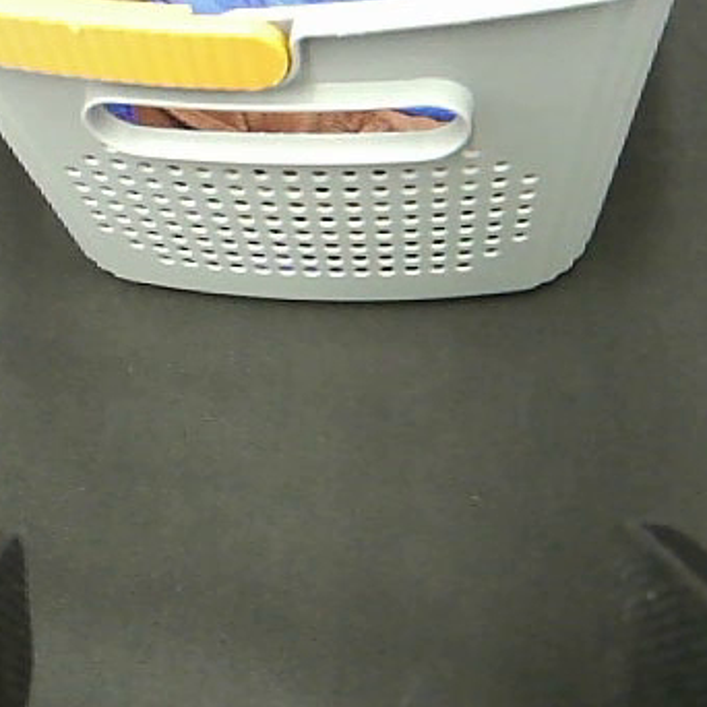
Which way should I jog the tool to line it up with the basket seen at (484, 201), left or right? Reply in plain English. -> Measured against the claw, the basket seen at (484, 201) lies right.
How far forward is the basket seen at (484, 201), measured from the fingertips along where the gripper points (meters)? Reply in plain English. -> The axial distance from the jaws to the basket seen at (484, 201) is 0.250 m.
